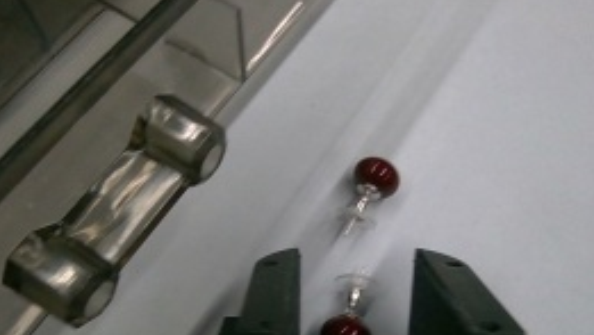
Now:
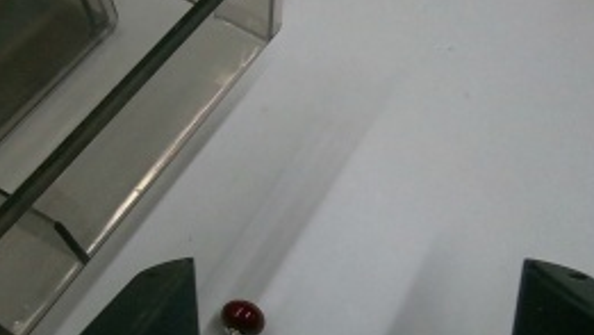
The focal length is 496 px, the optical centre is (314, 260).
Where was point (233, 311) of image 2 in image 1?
[367, 167]
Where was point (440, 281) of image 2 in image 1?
[578, 155]
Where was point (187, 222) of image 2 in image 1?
[309, 85]
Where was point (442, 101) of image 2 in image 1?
out of view
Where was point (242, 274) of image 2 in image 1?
[372, 134]
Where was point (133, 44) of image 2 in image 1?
out of view
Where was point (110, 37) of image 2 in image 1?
out of view
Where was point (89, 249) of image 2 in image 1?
[247, 66]
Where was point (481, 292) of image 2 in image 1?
out of view
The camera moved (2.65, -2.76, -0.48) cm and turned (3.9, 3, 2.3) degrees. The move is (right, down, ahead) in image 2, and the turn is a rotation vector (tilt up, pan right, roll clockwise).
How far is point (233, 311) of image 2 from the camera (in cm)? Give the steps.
Match in image 1: (367, 167)
Lens distortion: small
Without the rotation = (367, 167) rotated by (-3.9, -3, -2.3) degrees = (337, 200)
Shift in y = 200 − 311 = -111 px
Pixels from centre = 200 − 260 = -60 px
Depth = (focal length × move down − pixels from centre × move ahead) ÷ shift = (496 × (-2.76) − (-60) × (-0.48)) ÷ (-111) = (-1368.96 − 28.8) ÷ (-111) = -1397.76 ÷ (-111) = 12.6 cm
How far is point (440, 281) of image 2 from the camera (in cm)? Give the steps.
Match in image 1: (578, 155)
Lens distortion: small
Without the rotation = (578, 155) rotated by (-3.9, -3, -2.3) degrees = (539, 182)
Shift in x = 539 − 440 = 99 px
Pixels from centre = 539 − 314 = 225 px
Depth = (focal length × move right − pixels from centre × move ahead) ÷ shift = (496 × 2.65 − 225 × (-0.48)) ÷ 99 = (1314.4 − (-108)) ÷ 99 = 1422.4 ÷ 99 = 14.4 cm
